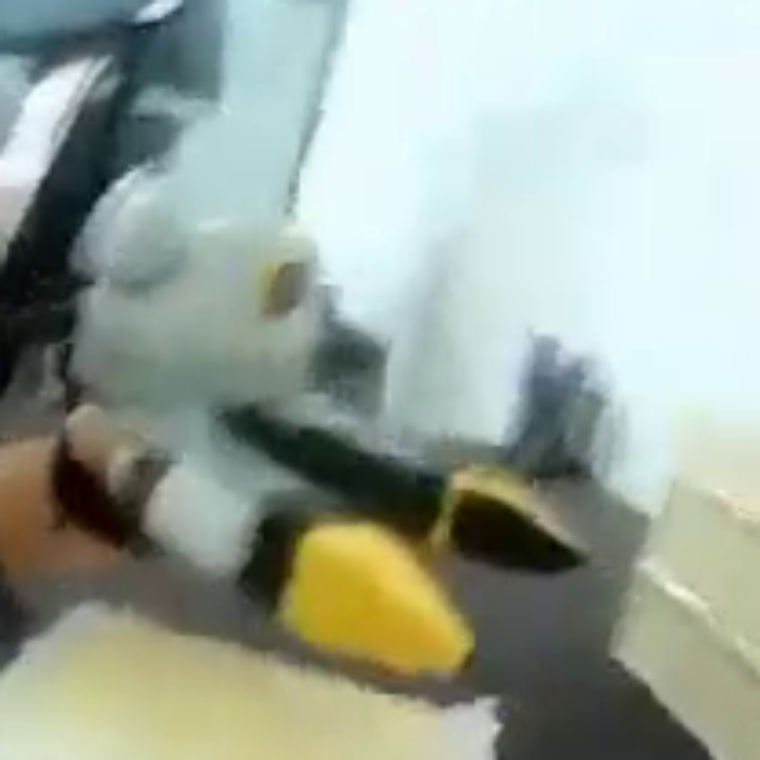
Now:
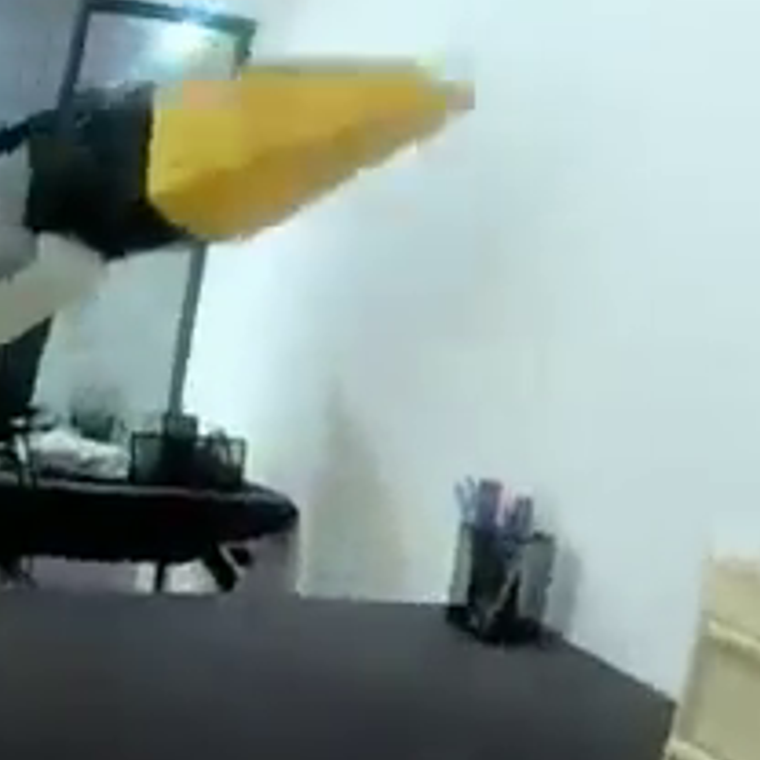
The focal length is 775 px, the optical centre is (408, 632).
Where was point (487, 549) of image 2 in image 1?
[544, 398]
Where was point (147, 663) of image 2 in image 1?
hidden
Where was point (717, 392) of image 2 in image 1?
[758, 279]
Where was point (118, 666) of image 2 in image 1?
hidden
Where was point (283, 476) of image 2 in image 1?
[372, 318]
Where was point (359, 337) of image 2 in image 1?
[452, 195]
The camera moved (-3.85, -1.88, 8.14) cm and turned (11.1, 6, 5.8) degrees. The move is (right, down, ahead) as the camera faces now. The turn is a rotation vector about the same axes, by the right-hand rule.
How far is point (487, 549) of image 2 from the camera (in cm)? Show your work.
Same point in image 1: (544, 398)
Lens distortion: too large to triangulate
Depth by eye ≈ 71.4 cm
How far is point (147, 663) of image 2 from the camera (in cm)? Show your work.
Same point in image 1: hidden, so can't triangulate
Depth by eye ≈ 50.7 cm
